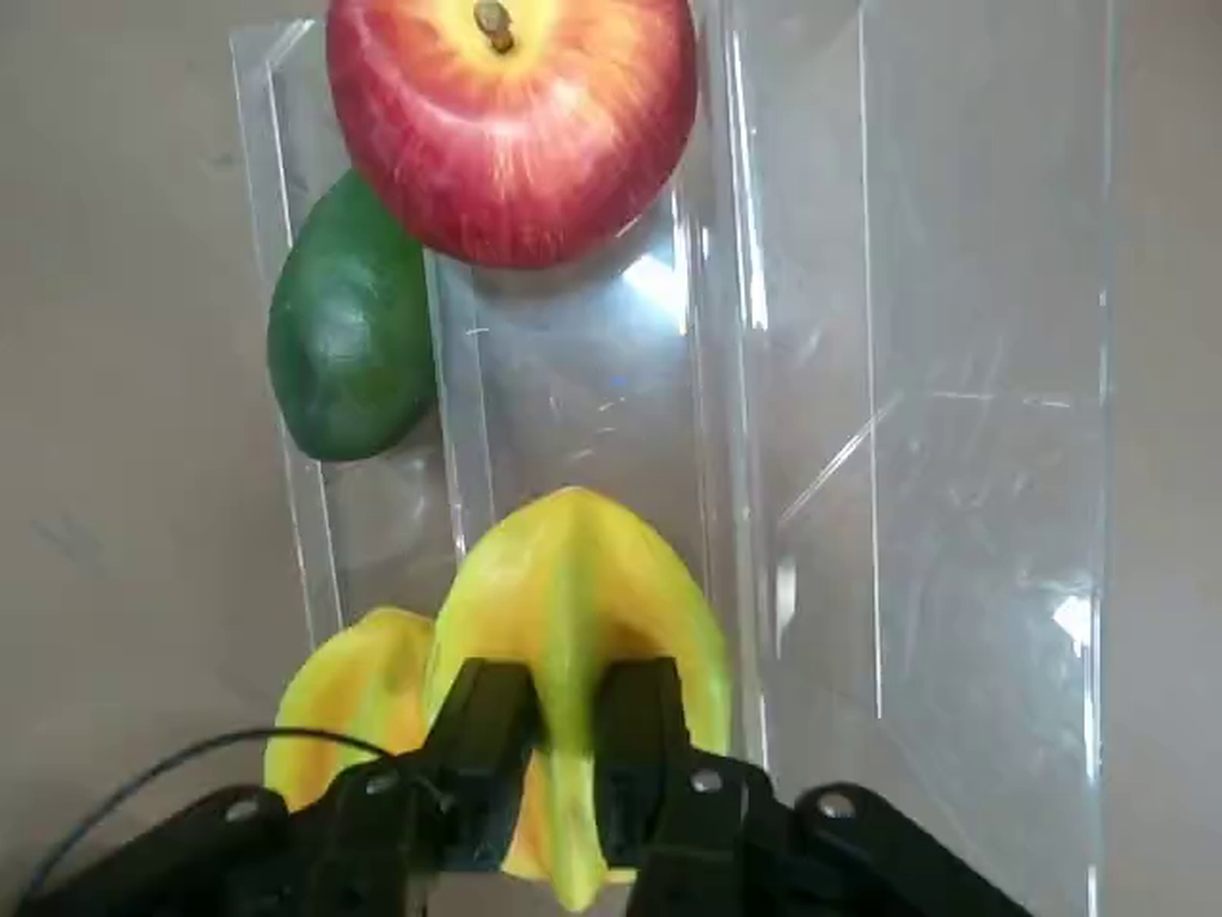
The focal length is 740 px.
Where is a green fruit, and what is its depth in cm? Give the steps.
Pixel: (352, 335)
Edges: (332, 185), (361, 457)
Span in pixels = √((361 - 332)² + (457 - 185)²) = 274 px
Physical span ≈ 8.6 cm
Distance = focal length · physical span / span in pixels = 740 · 8.6 / 274 = 23.2 cm
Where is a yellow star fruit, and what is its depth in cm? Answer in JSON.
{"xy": [573, 574], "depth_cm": 15.2}
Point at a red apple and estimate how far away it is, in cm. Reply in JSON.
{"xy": [505, 115], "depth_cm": 13.6}
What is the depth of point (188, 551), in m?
0.325
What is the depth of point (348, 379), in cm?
22.4
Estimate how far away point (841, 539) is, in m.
0.309
